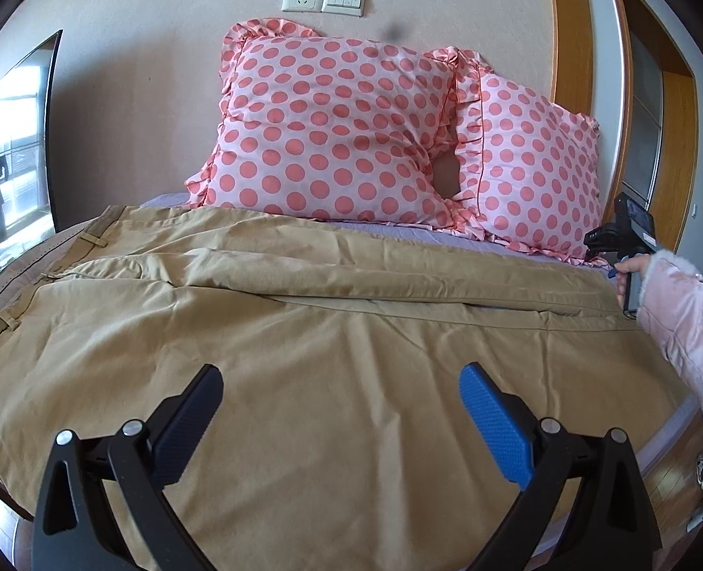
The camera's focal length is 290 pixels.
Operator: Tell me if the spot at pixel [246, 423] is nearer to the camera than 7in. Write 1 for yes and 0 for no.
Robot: 1
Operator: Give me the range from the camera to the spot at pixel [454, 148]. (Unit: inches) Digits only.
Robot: 21.0
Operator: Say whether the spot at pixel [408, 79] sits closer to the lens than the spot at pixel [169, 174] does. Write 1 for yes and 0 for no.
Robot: 1
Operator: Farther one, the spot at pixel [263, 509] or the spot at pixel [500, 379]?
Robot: spot at pixel [500, 379]
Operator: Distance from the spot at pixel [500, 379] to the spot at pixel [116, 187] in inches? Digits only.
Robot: 34.0
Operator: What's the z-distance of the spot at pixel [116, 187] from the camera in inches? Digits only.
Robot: 20.7
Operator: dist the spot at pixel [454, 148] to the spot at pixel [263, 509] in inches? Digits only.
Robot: 25.3
